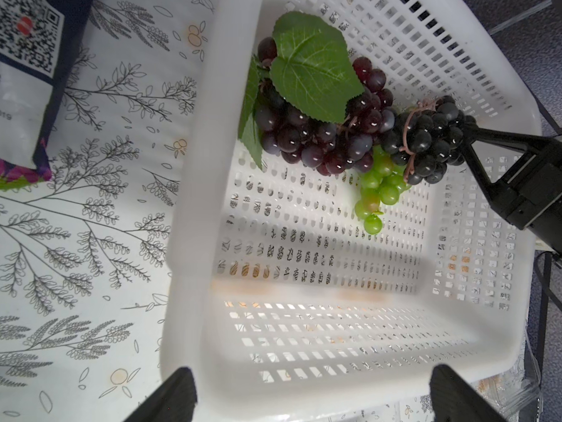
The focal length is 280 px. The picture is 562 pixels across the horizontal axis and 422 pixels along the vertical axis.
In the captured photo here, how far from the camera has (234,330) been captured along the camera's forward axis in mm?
172

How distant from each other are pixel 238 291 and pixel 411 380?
136 millimetres

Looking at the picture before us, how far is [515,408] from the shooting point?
1.639 feet

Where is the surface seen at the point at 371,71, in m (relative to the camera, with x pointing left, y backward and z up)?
(-0.081, -0.241, 0.114)

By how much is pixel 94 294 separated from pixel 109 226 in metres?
0.040

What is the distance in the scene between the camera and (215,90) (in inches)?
4.45

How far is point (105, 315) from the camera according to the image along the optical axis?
18.7cm

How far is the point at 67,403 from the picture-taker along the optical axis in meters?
0.178

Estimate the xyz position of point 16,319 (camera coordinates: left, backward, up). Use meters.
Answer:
(0.143, -0.168, -0.056)

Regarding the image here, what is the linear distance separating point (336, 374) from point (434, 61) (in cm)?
25.1

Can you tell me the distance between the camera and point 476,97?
0.891 ft

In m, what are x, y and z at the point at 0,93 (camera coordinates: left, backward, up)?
(0.127, -0.144, 0.050)

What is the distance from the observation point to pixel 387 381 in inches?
6.44

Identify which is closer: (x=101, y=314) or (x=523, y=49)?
(x=101, y=314)

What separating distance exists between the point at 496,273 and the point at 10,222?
408 mm

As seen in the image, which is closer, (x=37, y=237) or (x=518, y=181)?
(x=37, y=237)

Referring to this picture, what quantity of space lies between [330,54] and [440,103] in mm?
130

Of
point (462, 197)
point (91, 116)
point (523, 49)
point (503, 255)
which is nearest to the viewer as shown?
point (91, 116)

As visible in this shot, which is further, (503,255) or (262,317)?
(503,255)

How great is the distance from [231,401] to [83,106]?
176 millimetres

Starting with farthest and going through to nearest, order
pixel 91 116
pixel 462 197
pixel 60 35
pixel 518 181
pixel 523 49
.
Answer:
1. pixel 523 49
2. pixel 462 197
3. pixel 518 181
4. pixel 91 116
5. pixel 60 35

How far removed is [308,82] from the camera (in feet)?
0.612

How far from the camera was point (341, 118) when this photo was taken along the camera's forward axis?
7.56 inches
